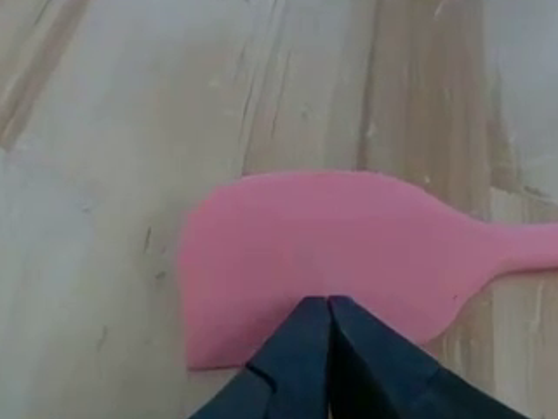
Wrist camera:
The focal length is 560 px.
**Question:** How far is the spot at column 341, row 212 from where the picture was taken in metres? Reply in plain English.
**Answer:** Its depth is about 0.13 metres.

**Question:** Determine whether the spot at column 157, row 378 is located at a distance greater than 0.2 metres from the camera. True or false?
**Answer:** False.

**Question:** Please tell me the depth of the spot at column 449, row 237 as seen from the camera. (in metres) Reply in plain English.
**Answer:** Its depth is about 0.13 metres.

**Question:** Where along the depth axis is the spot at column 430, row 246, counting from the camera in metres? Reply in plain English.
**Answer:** That's 0.13 metres.

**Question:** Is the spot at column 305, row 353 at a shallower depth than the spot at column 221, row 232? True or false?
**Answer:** True.

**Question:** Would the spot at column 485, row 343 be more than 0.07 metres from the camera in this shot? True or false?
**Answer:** True.

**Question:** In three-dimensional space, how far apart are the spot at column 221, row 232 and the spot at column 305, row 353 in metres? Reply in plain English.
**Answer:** roughly 0.05 metres

